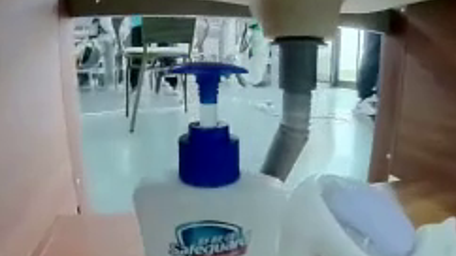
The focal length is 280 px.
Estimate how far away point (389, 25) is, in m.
0.48
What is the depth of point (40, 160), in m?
0.26
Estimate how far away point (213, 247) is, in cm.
12.9
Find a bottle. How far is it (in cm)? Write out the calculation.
Location: (210, 223)
Edges: (134, 208), (281, 208)
Span in pixels = 281 - 134 = 147 px
Real span ≈ 7.3 cm
Depth = focal length · real span / span in pixels = 280 · 7.3 / 147 = 13.9 cm
